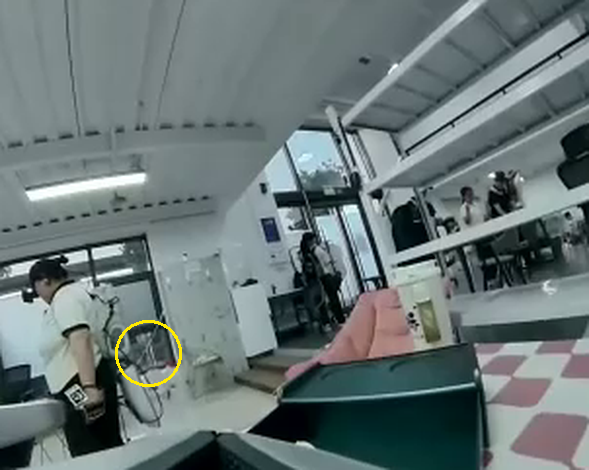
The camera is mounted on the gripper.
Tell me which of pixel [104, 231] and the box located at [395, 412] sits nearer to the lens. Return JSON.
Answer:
{"answer": "box located at [395, 412]"}
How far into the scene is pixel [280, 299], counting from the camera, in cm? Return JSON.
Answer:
{"answer_cm": 485}
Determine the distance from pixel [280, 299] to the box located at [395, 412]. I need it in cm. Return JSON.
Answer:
{"answer_cm": 466}
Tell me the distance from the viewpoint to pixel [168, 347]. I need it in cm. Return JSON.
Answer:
{"answer_cm": 389}
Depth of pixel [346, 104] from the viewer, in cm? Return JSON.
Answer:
{"answer_cm": 717}
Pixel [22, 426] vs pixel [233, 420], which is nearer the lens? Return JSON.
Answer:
{"answer": "pixel [22, 426]"}
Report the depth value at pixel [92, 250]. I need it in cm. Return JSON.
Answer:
{"answer_cm": 382}
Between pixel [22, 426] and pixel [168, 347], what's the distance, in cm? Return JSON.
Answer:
{"answer_cm": 438}
